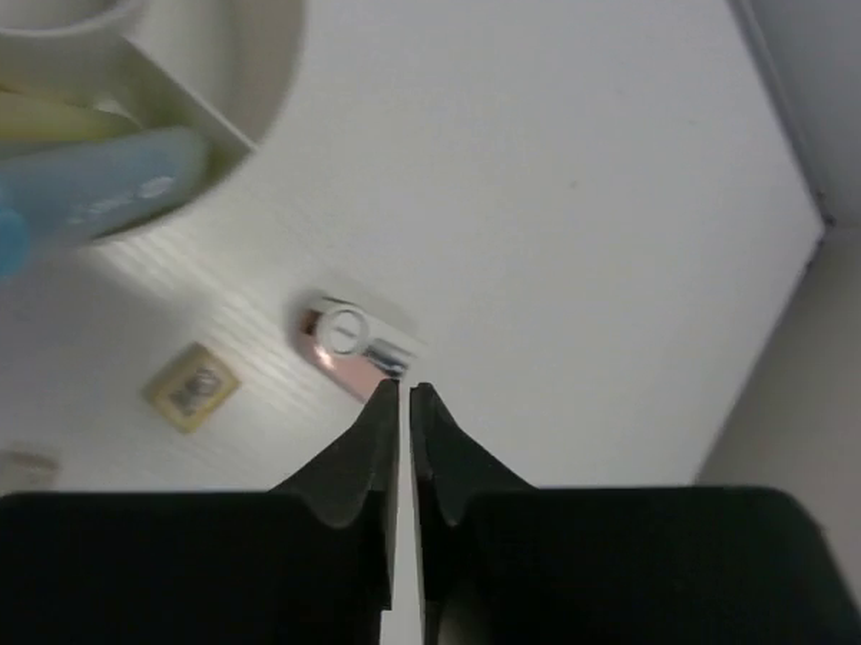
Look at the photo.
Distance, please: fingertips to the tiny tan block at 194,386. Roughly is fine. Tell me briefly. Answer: The tiny tan block at 194,386 lies roughly 13 centimeters from the fingertips.
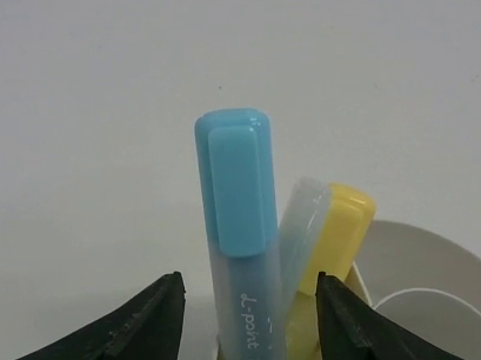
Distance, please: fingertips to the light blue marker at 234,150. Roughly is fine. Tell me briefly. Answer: The light blue marker at 234,150 lies roughly 5 centimeters from the fingertips.
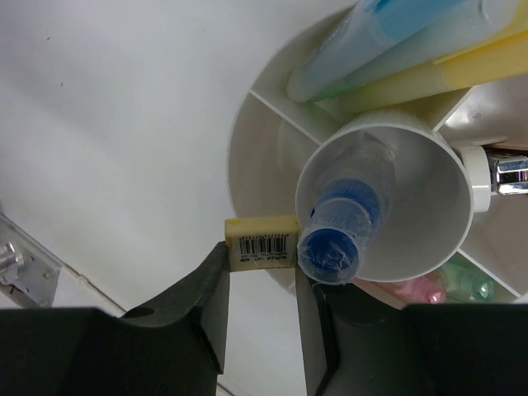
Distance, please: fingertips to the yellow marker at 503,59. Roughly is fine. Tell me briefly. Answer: The yellow marker at 503,59 lies roughly 11 centimeters from the fingertips.
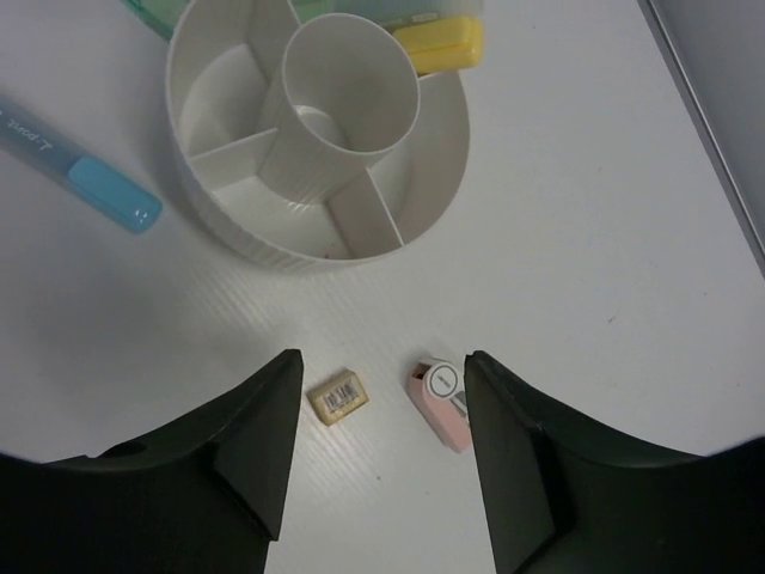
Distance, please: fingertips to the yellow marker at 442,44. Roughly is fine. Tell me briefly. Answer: The yellow marker at 442,44 lies roughly 17 centimeters from the fingertips.
